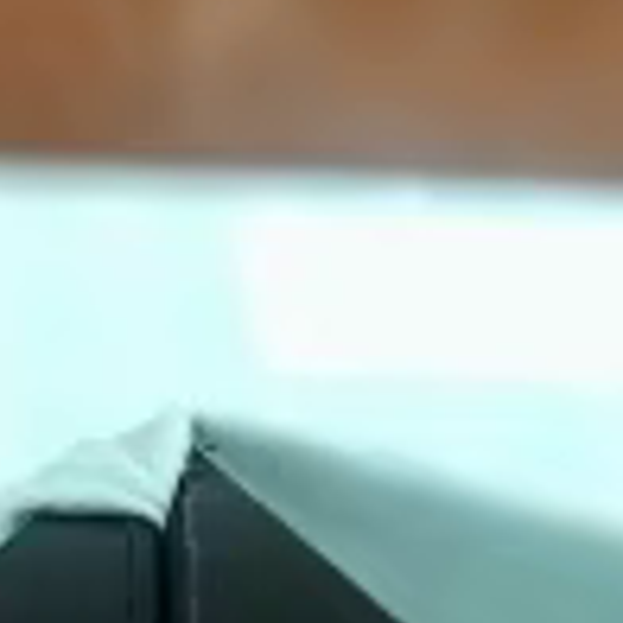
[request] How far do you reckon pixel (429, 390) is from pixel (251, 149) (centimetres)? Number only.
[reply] 14.9
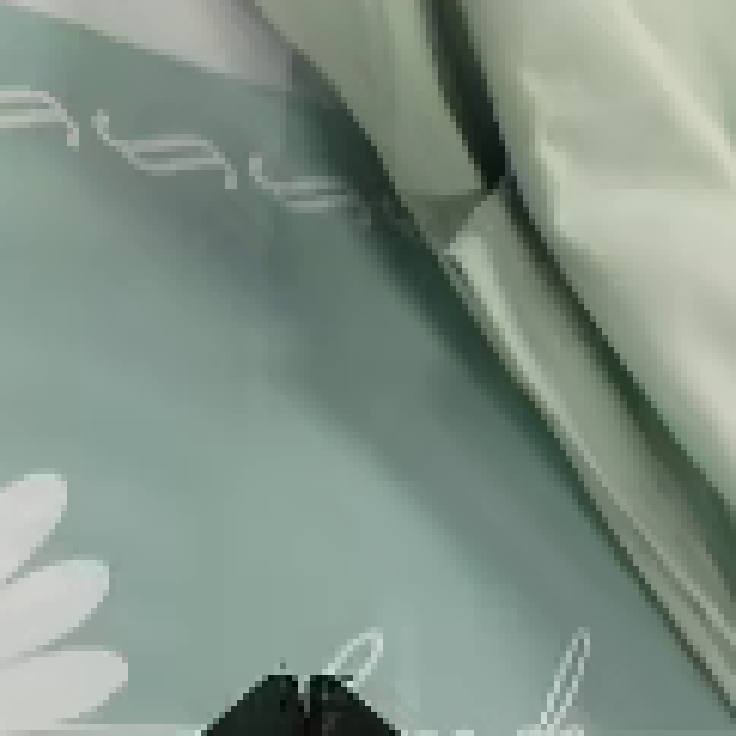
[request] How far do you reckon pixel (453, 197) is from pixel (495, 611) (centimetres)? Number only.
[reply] 9.4
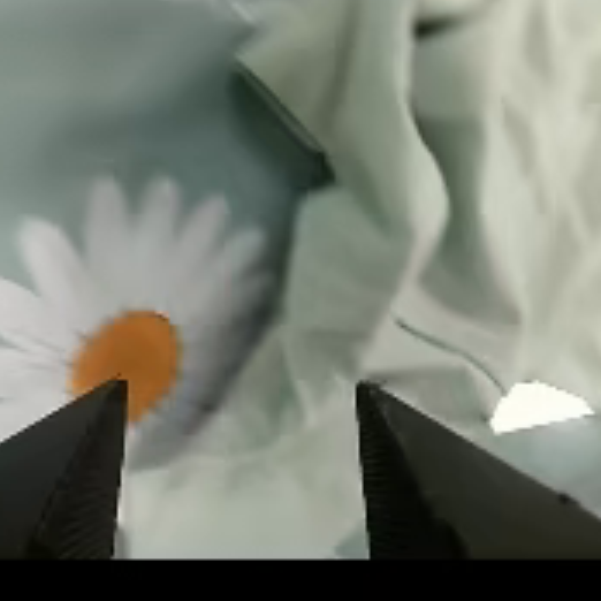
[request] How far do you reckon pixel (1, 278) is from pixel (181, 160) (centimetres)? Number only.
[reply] 6.3
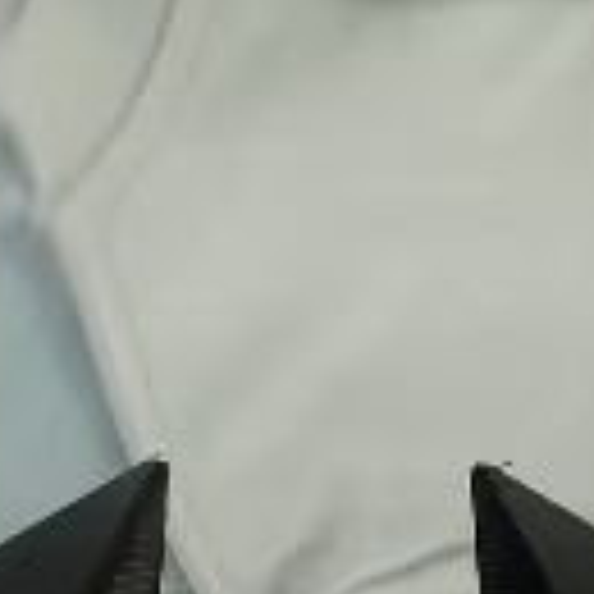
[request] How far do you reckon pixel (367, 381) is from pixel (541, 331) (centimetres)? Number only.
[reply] 4.7
